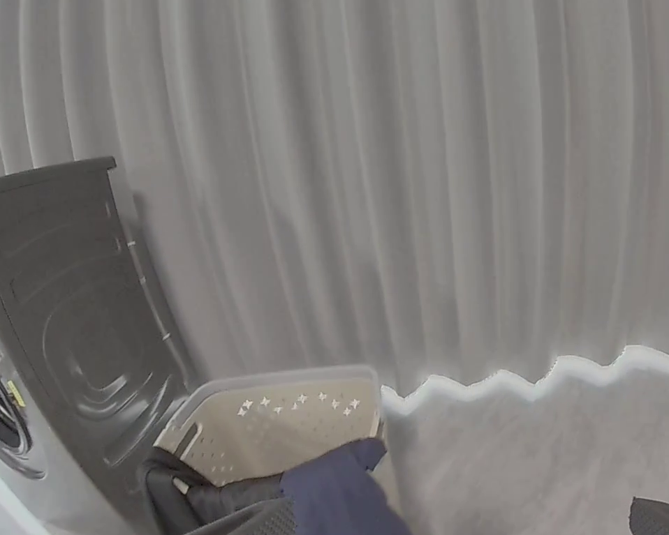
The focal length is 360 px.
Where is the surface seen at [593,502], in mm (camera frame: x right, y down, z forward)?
(519, 499, 522)

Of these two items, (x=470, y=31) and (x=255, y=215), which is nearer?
(x=470, y=31)

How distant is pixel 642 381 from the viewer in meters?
0.793

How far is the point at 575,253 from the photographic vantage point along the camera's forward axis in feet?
2.656

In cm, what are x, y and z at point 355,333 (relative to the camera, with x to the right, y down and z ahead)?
(5.6, 18.9, 104.9)

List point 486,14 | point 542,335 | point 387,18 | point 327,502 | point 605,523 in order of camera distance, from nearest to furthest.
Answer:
point 327,502, point 605,523, point 486,14, point 387,18, point 542,335

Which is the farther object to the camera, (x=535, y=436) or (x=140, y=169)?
(x=140, y=169)

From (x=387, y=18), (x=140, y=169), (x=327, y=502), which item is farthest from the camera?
(x=140, y=169)

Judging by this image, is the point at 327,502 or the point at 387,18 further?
the point at 387,18

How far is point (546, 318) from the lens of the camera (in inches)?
33.81

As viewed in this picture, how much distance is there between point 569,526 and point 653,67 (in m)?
1.110

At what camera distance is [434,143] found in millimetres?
826

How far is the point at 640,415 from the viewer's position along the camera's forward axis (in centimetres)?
68.5

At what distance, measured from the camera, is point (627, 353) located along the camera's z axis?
0.893 meters

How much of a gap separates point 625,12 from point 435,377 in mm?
1130

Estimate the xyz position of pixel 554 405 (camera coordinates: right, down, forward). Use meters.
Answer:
(0.612, 0.392, 0.844)

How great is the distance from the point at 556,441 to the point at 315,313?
732 millimetres

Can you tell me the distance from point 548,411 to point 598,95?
858 millimetres

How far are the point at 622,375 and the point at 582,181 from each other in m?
0.645

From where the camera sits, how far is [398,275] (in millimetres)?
928

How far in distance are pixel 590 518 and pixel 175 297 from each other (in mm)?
1225

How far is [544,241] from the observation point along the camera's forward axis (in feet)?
2.595

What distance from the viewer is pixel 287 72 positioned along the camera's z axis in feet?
2.772
